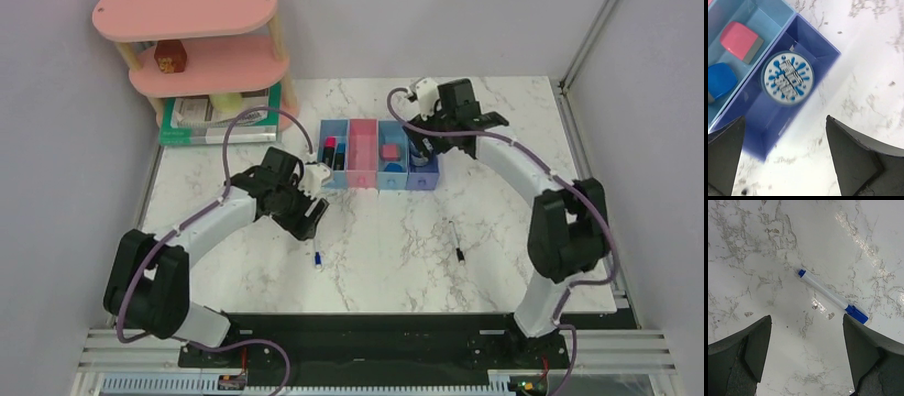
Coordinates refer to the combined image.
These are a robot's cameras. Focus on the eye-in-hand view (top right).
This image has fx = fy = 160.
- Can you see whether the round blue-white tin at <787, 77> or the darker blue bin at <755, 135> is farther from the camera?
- the darker blue bin
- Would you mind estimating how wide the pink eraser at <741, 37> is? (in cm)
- 5.3 centimetres
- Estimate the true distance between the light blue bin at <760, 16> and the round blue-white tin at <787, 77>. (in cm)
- 11.9 centimetres
